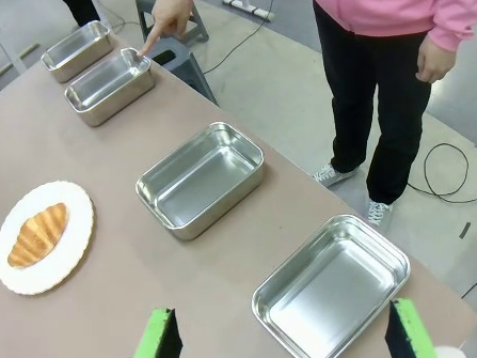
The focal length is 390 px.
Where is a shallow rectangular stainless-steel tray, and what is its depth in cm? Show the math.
Pixel: (324, 295)
Endpoints: (279, 341), (382, 237)
Span in pixels = √((382 − 279)² + (341 − 237)²) = 146 px
Actual span ≈ 18.7 cm
Distance = focal length × actual span ÷ span in pixels = 390 × 18.7 ÷ 146 = 50.0 cm
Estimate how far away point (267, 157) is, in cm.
63.1
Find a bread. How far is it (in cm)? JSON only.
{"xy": [41, 232], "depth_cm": 57.2}
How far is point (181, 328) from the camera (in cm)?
50.4
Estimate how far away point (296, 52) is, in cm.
218.5
